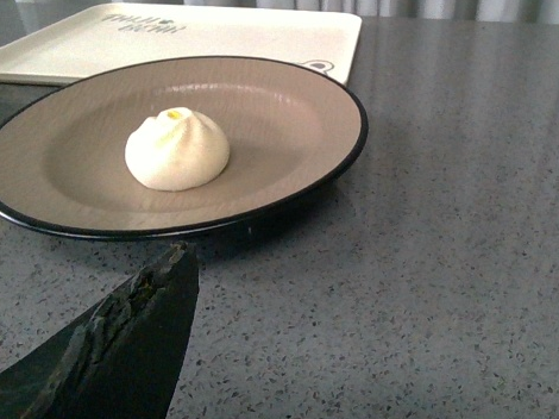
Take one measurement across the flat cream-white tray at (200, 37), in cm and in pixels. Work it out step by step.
Actual size ≈ 39.7 cm
Edges: (7, 44), (357, 42)
Size in pixels = √((357 − 7)² + (44 − 42)²) = 350 px
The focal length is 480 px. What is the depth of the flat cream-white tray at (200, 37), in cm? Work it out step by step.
Distance = focal length × actual size / size in pixels = 480 × 39.7 / 350 = 54.4 cm
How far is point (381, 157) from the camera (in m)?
0.354
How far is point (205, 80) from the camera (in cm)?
37.4
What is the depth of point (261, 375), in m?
0.198
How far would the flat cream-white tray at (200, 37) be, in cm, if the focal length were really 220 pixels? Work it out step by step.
Distance = focal length × actual size / size in pixels = 220 × 39.7 / 350 = 25.0 cm
